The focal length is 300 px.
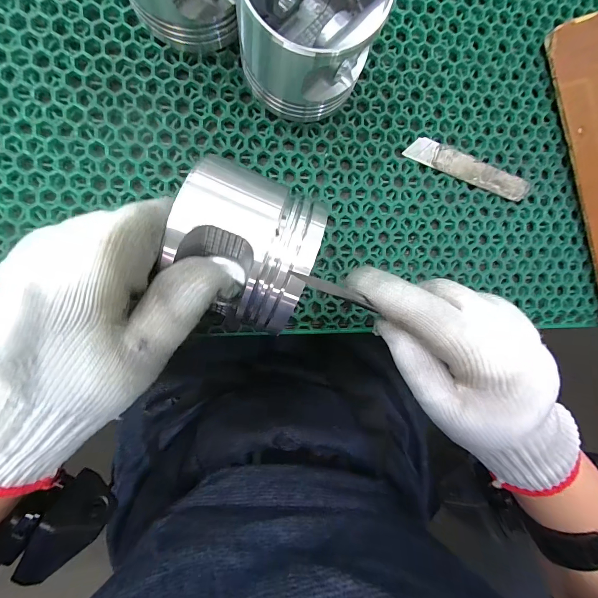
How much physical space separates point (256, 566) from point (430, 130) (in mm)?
299

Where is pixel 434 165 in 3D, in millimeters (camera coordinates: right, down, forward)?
(101, -100, 223)

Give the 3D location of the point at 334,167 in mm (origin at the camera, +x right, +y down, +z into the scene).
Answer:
(26, -96, 216)

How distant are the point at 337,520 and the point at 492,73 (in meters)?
0.338

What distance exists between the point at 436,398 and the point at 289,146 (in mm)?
189

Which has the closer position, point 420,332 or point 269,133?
point 420,332

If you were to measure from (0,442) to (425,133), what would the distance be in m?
0.295

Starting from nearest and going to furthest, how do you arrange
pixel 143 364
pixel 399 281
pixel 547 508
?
pixel 143 364 < pixel 399 281 < pixel 547 508

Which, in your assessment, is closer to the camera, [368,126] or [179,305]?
[179,305]

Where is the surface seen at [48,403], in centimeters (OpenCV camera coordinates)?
(-9.4, 3.9, 11.2)

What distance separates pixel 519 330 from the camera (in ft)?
0.511

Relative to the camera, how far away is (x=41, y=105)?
18.5 cm

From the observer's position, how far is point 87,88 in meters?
0.189

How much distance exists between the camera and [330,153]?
0.699 feet

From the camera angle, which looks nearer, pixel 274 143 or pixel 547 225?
pixel 274 143

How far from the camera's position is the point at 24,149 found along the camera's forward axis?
185mm

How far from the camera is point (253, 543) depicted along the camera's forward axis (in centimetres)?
16.7

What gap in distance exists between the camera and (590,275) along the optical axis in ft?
0.803

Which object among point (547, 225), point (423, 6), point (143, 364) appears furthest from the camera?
point (547, 225)

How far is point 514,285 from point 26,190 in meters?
0.352

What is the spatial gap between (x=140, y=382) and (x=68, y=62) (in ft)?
0.681

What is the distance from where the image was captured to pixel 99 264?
110mm

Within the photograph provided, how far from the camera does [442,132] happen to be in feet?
0.734
